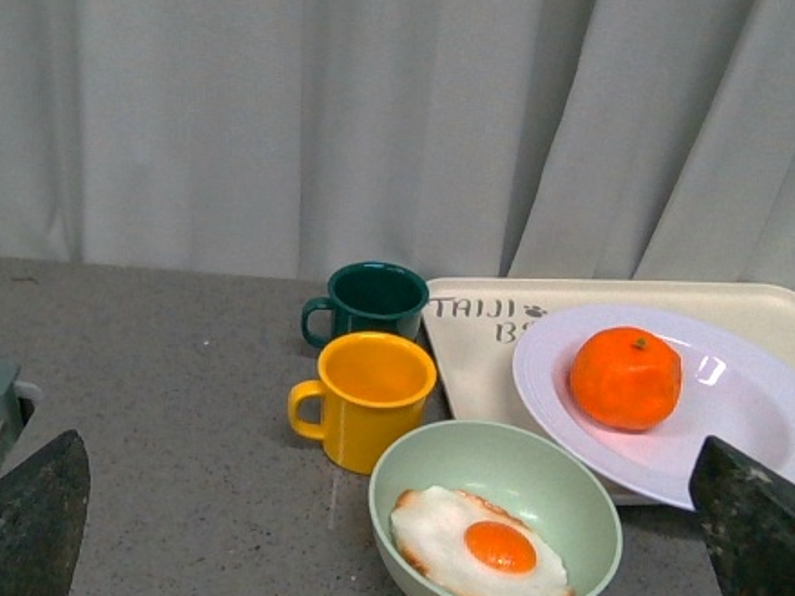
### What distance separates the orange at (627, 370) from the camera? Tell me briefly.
Around 49.3 cm.

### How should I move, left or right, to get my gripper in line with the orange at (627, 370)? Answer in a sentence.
That's right.

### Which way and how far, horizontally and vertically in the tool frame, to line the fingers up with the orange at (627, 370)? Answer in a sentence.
It's 20.2 cm right and 20.6 cm down in the gripper's frame.

